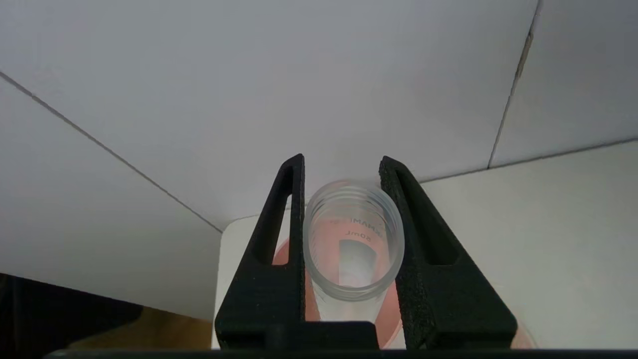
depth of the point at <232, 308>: 6.9 cm
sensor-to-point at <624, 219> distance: 34.8 cm
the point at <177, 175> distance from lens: 36.6 cm
